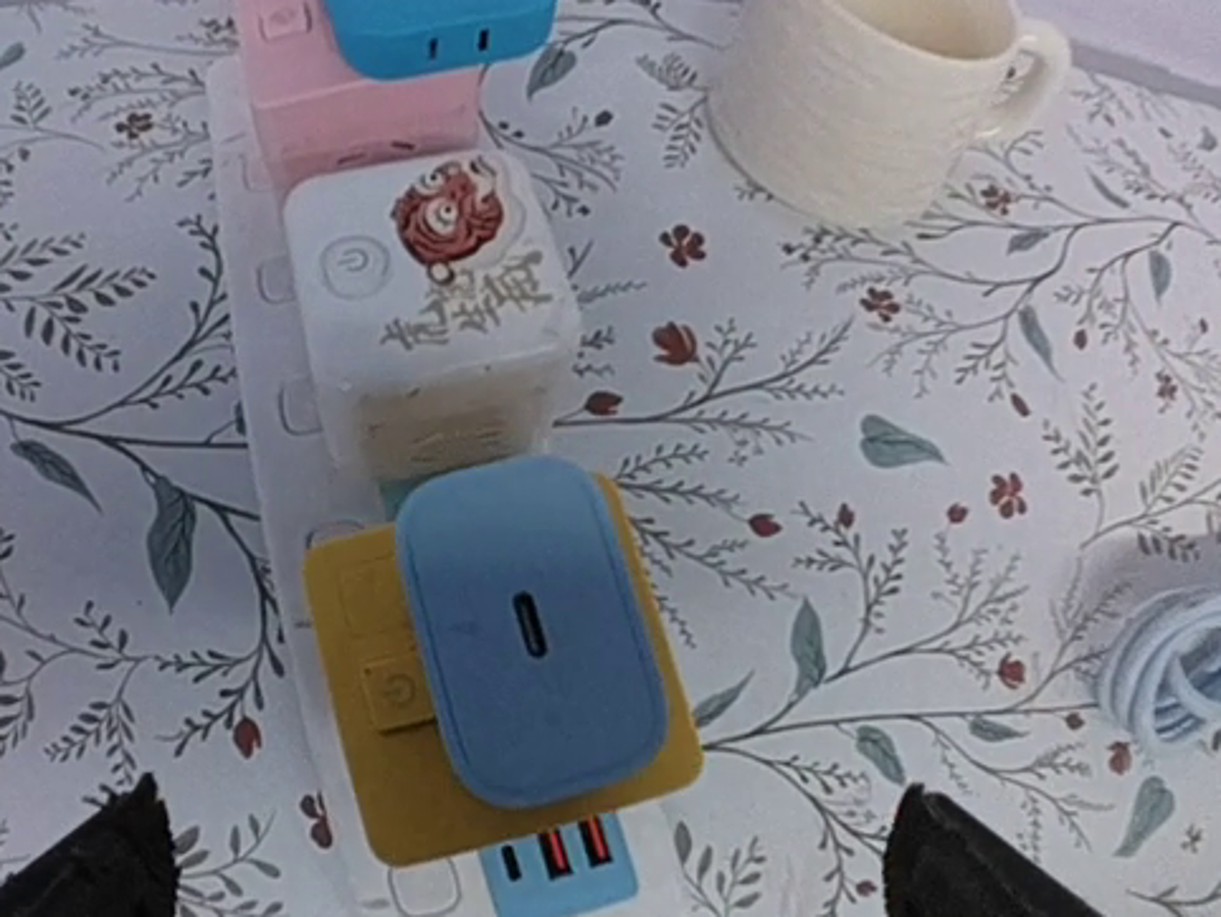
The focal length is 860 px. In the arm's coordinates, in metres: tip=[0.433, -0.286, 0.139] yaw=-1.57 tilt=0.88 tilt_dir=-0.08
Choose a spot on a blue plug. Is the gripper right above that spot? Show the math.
Blue plug: at (525, 657)
Going straight down, the gripper lands at: (509, 836)
Offset right in the image ≈ -0.001 m
Offset up in the image ≈ 0.024 m
Image right, in the arm's axes = (cos(yaw), sin(yaw)) = (cos(-1.57), sin(-1.57)) = (0.001, -1.000)
Image up, in the arm's axes = (-sin(yaw), cos(yaw)) = (1.000, 0.001)
Move = offset right × image right + offset up × image up = -0.001 × (0.001, -1.000) + 0.024 × (1.000, 0.001) = (0.024, 0.001) m
New position = tip + move = (0.433, -0.286) + (0.024, 0.001) = (0.457, -0.285) m
Length of the move = √(0.024² + 0.001²) = 0.024 m
Lined up (within 0.02 m)? 0.024 ≥ 0.02, so no
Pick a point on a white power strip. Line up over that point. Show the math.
White power strip: at (487, 913)
Going straight down, the gripper lands at: (509, 836)
Offset right in the image ≈ -0.001 m
Offset up in the image ≈ -0.022 m
Image right, in the arm's axes = (cos(yaw), sin(yaw)) = (cos(-1.57), sin(-1.57)) = (0.001, -1.000)
Image up, in the arm's axes = (-sin(yaw), cos(yaw)) = (1.000, 0.001)
Move = offset right × image right + offset up × image up = -0.001 × (0.001, -1.000) + (-0.022) × (1.000, 0.001) = (-0.022, 0.001) m
New position = tip + move = (0.433, -0.286) + (-0.022, 0.001) = (0.411, -0.285) m
Length of the move = √((-0.022)² + 0.001²) = 0.022 m
Lined up to begin with (within 0.02 m)? 0.022 ≥ 0.02, so no
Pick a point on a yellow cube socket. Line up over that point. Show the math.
Yellow cube socket: at (366, 771)
Going straight down, the gripper lands at: (509, 836)
Offset right in the image ≈ -0.024 m
Offset up in the image ≈ 0.010 m
Image right, in the arm's axes = (cos(yaw), sin(yaw)) = (cos(-1.57), sin(-1.57)) = (0.001, -1.000)
Image up, in the arm's axes = (-sin(yaw), cos(yaw)) = (1.000, 0.001)
Move = offset right × image right + offset up × image up = -0.024 × (0.001, -1.000) + 0.010 × (1.000, 0.001) = (0.010, 0.024) m
New position = tip + move = (0.433, -0.286) + (0.010, 0.024) = (0.443, -0.262) m
Length of the move = √(0.010² + 0.024²) = 0.026 m
Lined up to begin with (within 0.02 m)? 0.026 ≥ 0.02, so no
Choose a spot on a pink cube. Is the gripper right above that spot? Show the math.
Pink cube: at (269, 36)
Going straight down, the gripper lands at: (509, 836)
Offset right in the image ≈ -0.064 m
Offset up in the image ≈ 0.180 m
Image right, in the arm's axes = (cos(yaw), sin(yaw)) = (cos(-1.57), sin(-1.57)) = (0.001, -1.000)
Image up, in the arm's axes = (-sin(yaw), cos(yaw)) = (1.000, 0.001)
Move = offset right × image right + offset up × image up = -0.064 × (0.001, -1.000) + 0.180 × (1.000, 0.001) = (0.180, 0.064) m
New position = tip + move = (0.433, -0.286) + (0.180, 0.064) = (0.613, -0.222) m
Length of the move = √(0.180² + 0.064²) = 0.191 m
Lined up (within 0.02 m)? 0.191 ≥ 0.02, so no
